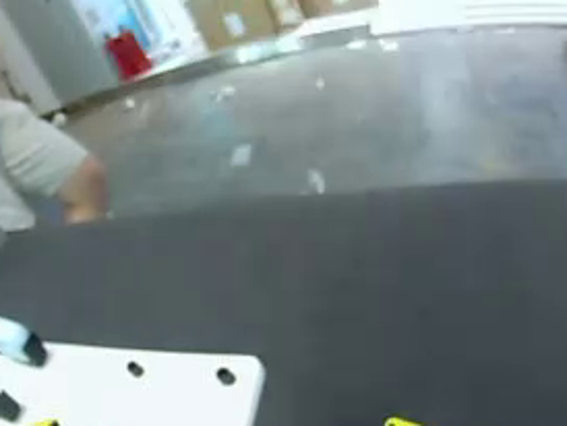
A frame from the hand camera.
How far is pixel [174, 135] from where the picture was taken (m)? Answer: Close to 2.416 m.
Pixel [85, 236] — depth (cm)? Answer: Roughly 49.7 cm from the viewpoint.
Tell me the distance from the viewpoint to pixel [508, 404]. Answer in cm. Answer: 21.9 cm, roughly.
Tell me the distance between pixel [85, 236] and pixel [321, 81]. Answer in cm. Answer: Roughly 205.3 cm in a straight line.
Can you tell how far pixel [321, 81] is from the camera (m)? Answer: That's 2.351 m.
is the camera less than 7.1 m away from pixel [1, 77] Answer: Yes.
